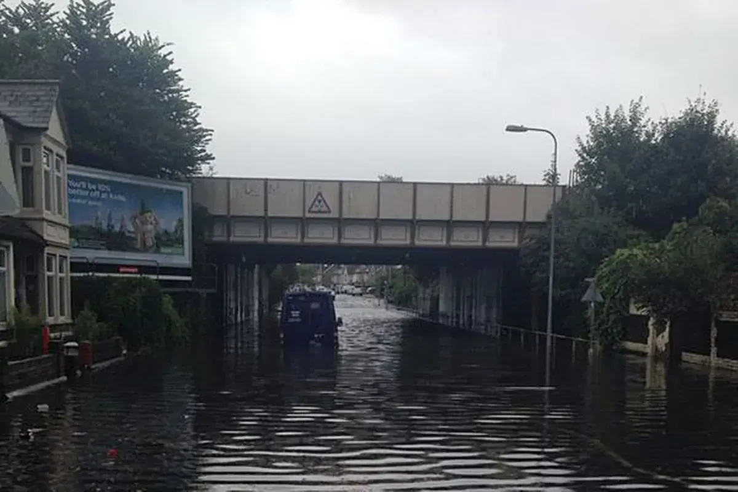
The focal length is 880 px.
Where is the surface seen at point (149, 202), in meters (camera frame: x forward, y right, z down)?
(38.94, -9.72, -1.94)

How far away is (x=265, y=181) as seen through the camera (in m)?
44.5

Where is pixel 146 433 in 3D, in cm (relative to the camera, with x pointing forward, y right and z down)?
(1360, -343, 289)

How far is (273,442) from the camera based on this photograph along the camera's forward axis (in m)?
12.9

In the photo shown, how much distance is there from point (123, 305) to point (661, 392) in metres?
19.2

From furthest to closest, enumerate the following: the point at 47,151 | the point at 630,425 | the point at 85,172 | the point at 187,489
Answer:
the point at 85,172
the point at 47,151
the point at 630,425
the point at 187,489

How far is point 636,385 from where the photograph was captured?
886 inches

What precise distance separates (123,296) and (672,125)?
2762cm

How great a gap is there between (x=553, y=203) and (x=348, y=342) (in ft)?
42.4

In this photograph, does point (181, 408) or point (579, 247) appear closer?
point (181, 408)

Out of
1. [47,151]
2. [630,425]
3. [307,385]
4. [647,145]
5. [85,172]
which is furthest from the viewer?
[647,145]

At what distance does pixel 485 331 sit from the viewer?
57875 millimetres

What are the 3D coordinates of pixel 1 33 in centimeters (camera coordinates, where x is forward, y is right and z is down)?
(4497, -1876, -1085)

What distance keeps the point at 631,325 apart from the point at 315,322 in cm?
1315

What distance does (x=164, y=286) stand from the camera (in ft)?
140

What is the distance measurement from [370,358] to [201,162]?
20939 millimetres

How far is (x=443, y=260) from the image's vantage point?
61.7 m

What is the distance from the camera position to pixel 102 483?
9.86 meters

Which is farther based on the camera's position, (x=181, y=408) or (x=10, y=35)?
(x=10, y=35)

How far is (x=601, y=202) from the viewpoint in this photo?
146 ft

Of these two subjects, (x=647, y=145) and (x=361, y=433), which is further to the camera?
(x=647, y=145)

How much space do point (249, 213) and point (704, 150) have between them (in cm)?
2253

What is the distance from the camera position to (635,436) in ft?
45.4
